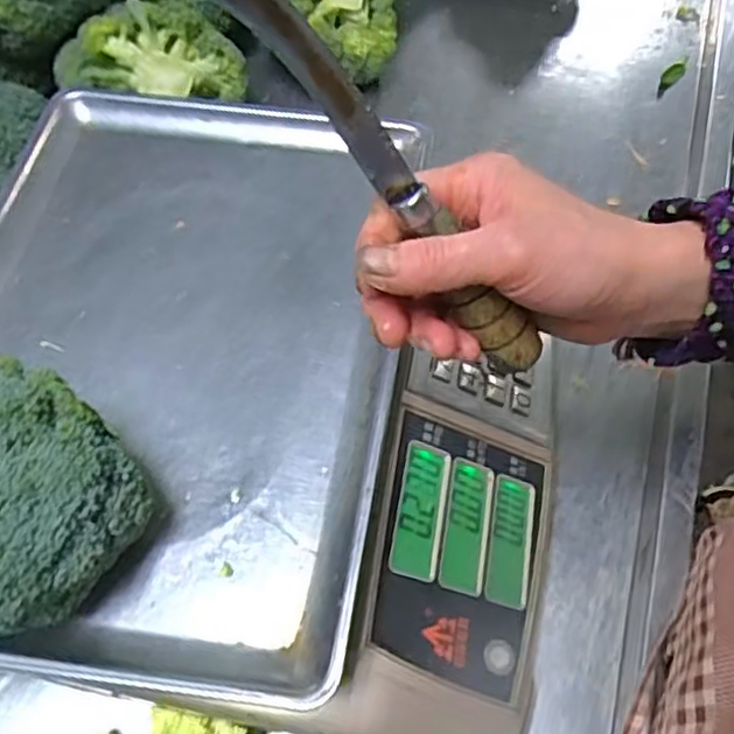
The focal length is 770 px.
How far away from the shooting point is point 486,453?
17.39 inches

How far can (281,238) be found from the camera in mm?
452

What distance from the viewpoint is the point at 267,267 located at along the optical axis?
44.2 cm

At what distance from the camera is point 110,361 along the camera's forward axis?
1.376 feet

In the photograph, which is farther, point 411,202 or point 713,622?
point 411,202

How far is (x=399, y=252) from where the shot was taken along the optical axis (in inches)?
11.56

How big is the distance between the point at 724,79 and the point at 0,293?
1.58m

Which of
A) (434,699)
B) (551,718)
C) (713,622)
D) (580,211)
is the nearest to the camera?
(713,622)

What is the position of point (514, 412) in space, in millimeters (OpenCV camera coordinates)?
(89, 28, 458)

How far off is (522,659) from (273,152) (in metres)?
0.33

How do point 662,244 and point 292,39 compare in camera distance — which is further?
point 662,244

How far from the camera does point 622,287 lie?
0.29 m

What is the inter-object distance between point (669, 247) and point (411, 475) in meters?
0.19

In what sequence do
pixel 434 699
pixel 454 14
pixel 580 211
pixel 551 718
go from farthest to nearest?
pixel 454 14
pixel 551 718
pixel 434 699
pixel 580 211

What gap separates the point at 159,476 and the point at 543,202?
8.99 inches

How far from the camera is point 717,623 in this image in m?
0.25

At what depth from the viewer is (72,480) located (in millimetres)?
306

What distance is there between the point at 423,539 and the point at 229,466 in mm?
109

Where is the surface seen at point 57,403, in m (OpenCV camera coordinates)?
(-0.125, 0.015, 0.323)

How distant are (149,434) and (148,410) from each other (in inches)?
0.55

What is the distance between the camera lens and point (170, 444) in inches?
15.51

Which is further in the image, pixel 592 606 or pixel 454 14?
pixel 454 14

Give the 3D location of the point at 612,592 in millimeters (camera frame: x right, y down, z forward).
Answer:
(147, 135, 450)
